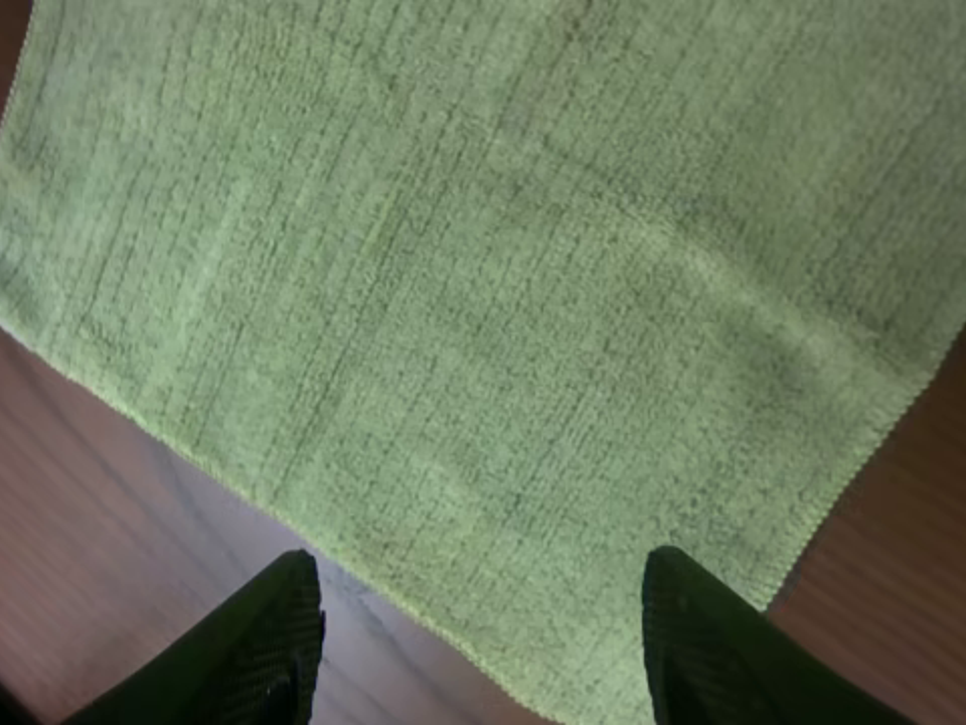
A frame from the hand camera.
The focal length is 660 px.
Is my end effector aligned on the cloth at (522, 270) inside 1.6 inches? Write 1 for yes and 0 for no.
1
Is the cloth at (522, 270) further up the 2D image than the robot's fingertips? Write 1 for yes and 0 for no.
1
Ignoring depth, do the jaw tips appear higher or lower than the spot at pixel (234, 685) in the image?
higher
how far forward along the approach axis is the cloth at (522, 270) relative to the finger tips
0.116 meters
